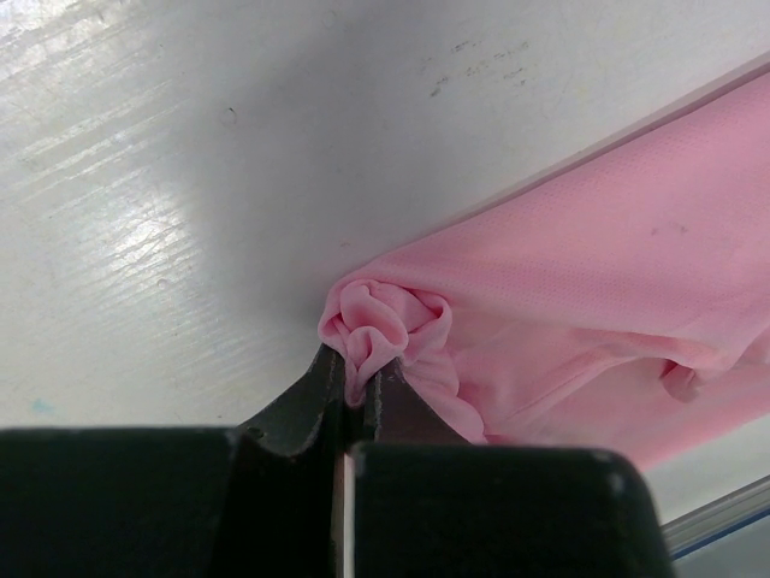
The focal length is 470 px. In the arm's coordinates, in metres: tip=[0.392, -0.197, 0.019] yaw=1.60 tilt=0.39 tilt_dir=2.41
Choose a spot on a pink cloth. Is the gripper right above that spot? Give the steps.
Pink cloth: pixel (592, 312)
Spot straight below the gripper: (358, 331)
Error right in the picture ≈ 0.083 m
Error up in the picture ≈ -0.001 m
Picture right, in the arm's axes = (cos(yaw), sin(yaw)) = (cos(1.60), sin(1.60)) = (-0.029, 1.000)
Picture up, in the arm's axes = (-sin(yaw), cos(yaw)) = (-1.000, -0.029)
Move = error right * picture right + error up * picture up = 0.083 * (-0.029, 1.000) + (-0.001) * (-1.000, -0.029) = (-0.001, 0.083) m
New position = tip + move = (0.392, -0.197) + (-0.001, 0.083) = (0.391, -0.114) m
Distance to move = sqrt((-0.001)^2 + 0.083^2) = 0.083 m
Lined up (within 0.02 m)? 0.083 >= 0.02, so no
